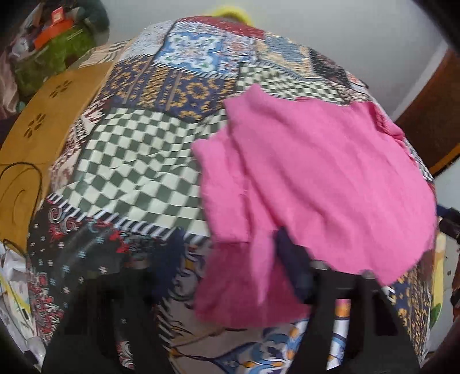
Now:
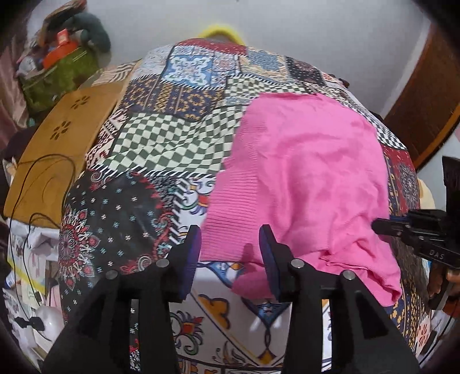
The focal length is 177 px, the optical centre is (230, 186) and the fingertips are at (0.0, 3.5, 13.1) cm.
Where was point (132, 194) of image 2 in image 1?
[99, 261]
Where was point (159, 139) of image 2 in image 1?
[142, 149]
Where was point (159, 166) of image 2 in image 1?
[137, 210]
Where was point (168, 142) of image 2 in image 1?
[155, 155]
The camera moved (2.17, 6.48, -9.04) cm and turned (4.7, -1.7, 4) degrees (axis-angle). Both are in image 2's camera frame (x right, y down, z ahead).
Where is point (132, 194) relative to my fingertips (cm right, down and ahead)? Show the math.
Same point in image 1: (99, 261)
Lens distortion: too large to triangulate
Depth ≈ 19.0 cm
Right of the camera ≈ -11.9 cm
Down from the camera ≈ 1.0 cm
From the fingertips = (right, down, depth) − fingertips = (-11.9, 1.0, 19.0) − (0.0, 3.5, 13.1) = (-11.9, -2.5, 5.9) cm
Between the fingers? no
